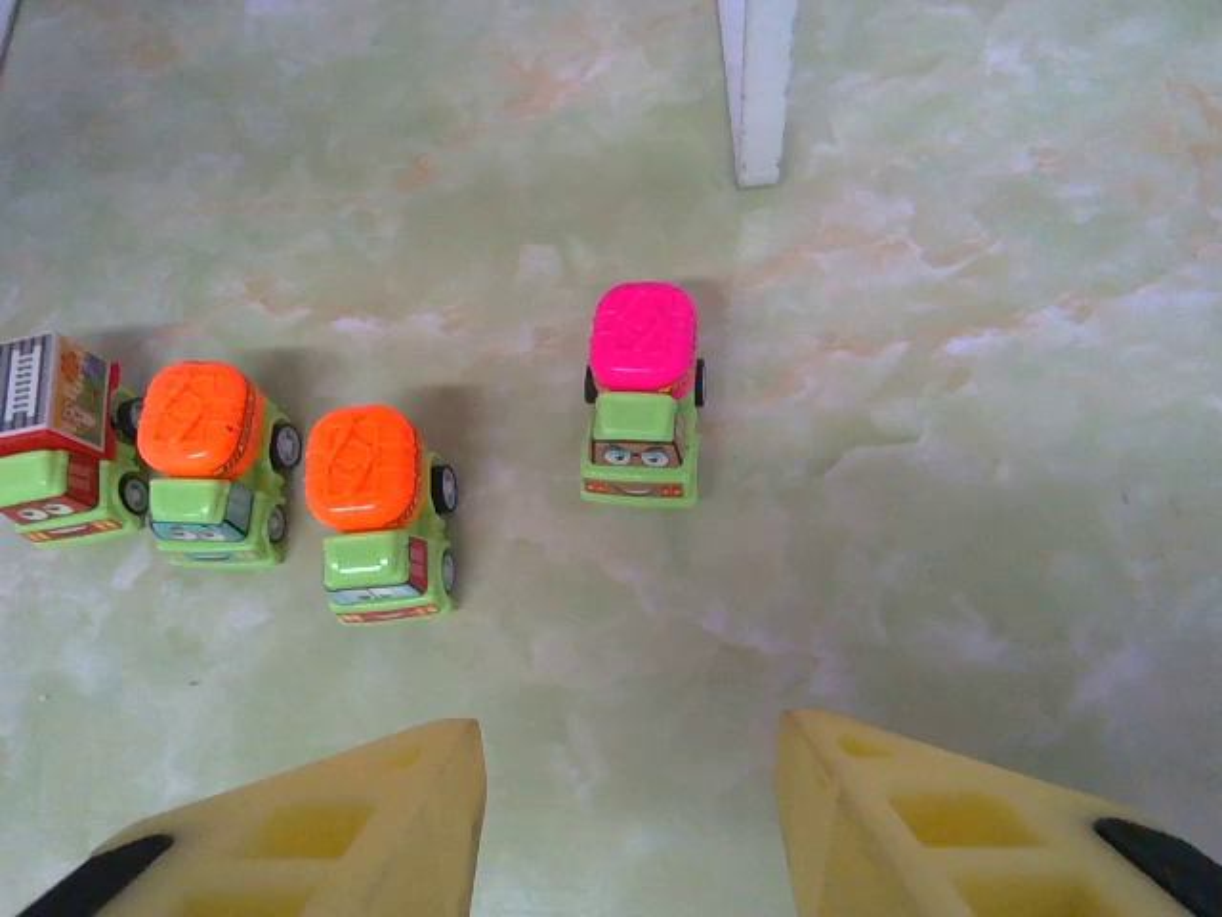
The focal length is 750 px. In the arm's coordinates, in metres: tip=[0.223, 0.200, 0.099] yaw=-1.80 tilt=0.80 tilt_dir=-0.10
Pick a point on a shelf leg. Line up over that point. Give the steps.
Shelf leg: at (755, 86)
Going straight down, the gripper lands at: (683, 741)
Error right in the image ≈ 0.028 m
Error up in the image ≈ 0.151 m
Image right, in the arm's axes = (cos(yaw), sin(yaw)) = (cos(-1.80), sin(-1.80)) = (-0.227, -0.974)
Image up, in the arm's axes = (-sin(yaw), cos(yaw)) = (0.974, -0.227)
Move = error right · image right + error up · image up = 0.028 · (-0.227, -0.974) + 0.151 · (0.974, -0.227) = (0.141, -0.062) m
Goal = tip + move = (0.223, 0.200) + (0.141, -0.062) = (0.364, 0.138) m
Length of the move = √(0.141² + (-0.062)²) = 0.154 m
Lined up to begin with (within 0.02 m)? 0.154 ≥ 0.02, so no
